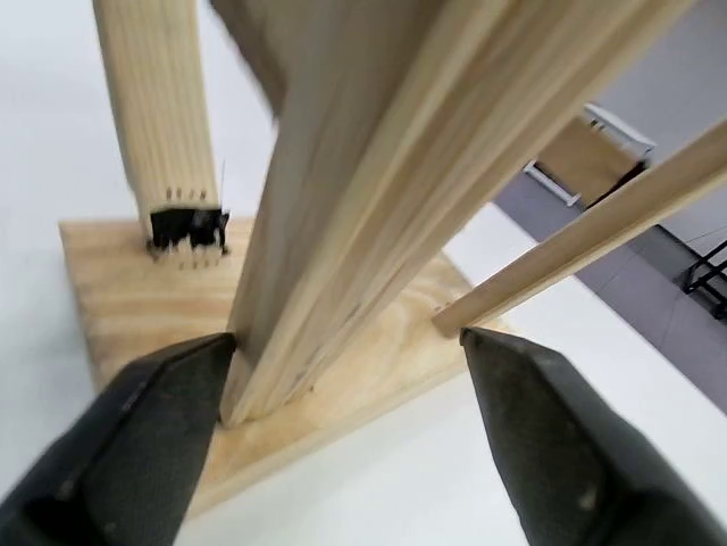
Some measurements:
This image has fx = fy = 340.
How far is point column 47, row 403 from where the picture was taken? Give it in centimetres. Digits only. 13.4
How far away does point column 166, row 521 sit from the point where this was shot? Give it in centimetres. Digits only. 6.6
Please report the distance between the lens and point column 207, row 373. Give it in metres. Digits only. 0.082
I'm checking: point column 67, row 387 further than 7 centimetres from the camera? yes
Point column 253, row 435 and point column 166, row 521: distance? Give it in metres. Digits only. 0.080
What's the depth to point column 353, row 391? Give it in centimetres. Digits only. 17.9
